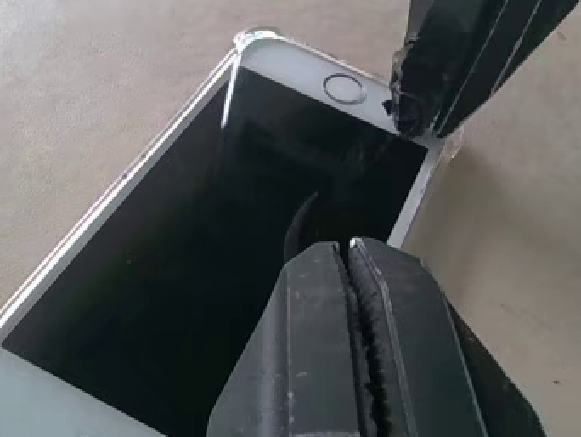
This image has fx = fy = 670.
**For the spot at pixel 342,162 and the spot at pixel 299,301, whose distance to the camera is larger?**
The spot at pixel 342,162.

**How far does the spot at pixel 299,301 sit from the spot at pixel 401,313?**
12 millimetres.

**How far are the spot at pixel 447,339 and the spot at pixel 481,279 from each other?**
85 millimetres.

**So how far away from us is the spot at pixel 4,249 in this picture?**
134 millimetres.

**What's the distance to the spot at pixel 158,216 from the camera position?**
138 millimetres.

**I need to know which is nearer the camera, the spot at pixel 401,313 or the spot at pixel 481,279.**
The spot at pixel 401,313.

